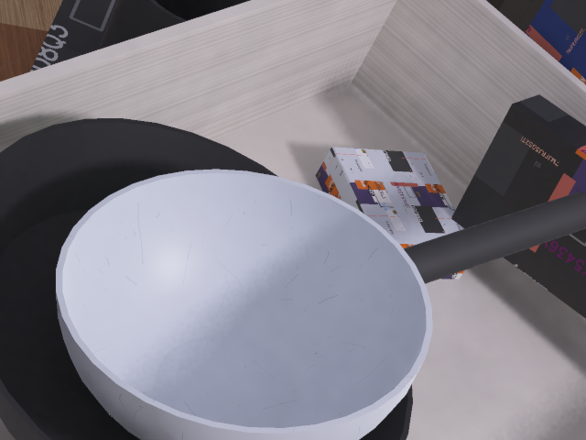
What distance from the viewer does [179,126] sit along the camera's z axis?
94.0 cm

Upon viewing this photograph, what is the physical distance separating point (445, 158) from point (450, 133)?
0.77 inches

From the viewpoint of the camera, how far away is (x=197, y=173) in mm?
760

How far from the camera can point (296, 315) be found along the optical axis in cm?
77.6

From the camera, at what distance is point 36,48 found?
1.00 meters

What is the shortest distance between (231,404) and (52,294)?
0.336 feet

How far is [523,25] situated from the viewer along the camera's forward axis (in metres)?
2.58

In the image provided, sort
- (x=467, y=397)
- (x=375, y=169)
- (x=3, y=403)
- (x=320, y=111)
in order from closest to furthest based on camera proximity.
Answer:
(x=3, y=403) → (x=467, y=397) → (x=375, y=169) → (x=320, y=111)

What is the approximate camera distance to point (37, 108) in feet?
2.61

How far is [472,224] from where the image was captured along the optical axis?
0.98m

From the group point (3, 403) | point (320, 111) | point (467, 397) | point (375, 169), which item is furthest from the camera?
point (320, 111)

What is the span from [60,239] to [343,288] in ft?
0.47

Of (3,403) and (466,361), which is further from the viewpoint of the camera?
(466,361)

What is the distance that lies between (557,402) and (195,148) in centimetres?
29.5

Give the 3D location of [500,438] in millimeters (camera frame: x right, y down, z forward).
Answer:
(122, 128, 905)

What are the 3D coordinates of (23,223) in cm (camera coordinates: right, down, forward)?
(-13.4, 0.2, 76.3)

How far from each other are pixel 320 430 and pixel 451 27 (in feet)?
1.51

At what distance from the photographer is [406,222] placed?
3.179 ft

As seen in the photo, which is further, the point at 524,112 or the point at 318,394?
the point at 524,112

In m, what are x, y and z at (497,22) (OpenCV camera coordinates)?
(0.135, -0.130, 1.015)

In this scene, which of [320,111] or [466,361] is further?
[320,111]

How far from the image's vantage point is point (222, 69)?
0.93 meters

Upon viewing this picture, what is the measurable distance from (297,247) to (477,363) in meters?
0.21
